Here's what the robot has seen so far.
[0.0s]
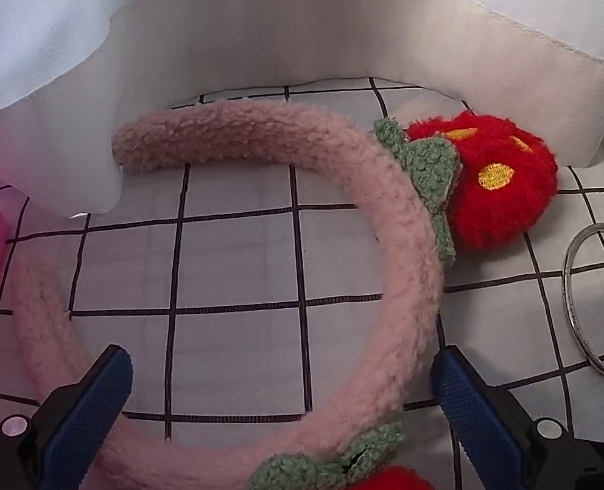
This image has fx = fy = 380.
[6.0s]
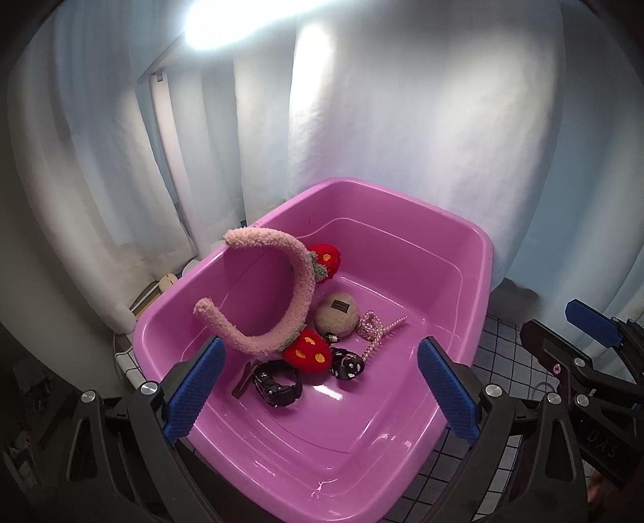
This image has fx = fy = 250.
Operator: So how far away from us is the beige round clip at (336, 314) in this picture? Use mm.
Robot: Estimated at 338 mm.
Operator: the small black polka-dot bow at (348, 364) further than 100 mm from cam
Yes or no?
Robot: Yes
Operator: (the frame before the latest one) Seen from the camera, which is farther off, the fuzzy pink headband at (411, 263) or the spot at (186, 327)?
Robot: The spot at (186, 327).
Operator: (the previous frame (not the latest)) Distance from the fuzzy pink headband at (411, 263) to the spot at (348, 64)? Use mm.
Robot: Roughly 128 mm in a straight line.
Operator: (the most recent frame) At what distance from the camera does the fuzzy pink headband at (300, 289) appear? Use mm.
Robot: Close to 312 mm.
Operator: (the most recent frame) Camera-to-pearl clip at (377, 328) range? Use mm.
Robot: Its depth is about 333 mm.
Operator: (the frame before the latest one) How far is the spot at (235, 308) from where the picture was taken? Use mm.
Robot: Depth: 128 mm.
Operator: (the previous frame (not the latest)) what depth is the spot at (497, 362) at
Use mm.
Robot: Close to 114 mm.
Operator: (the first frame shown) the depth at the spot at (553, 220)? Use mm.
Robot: The camera is 139 mm from the spot at (553, 220).
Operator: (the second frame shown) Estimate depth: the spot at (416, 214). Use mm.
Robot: About 299 mm.
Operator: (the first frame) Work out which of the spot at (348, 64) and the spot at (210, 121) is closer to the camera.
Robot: The spot at (210, 121), I think.
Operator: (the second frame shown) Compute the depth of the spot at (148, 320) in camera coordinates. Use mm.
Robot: I'd say 172 mm.
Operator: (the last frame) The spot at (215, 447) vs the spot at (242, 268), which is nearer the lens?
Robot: Going with the spot at (215, 447).
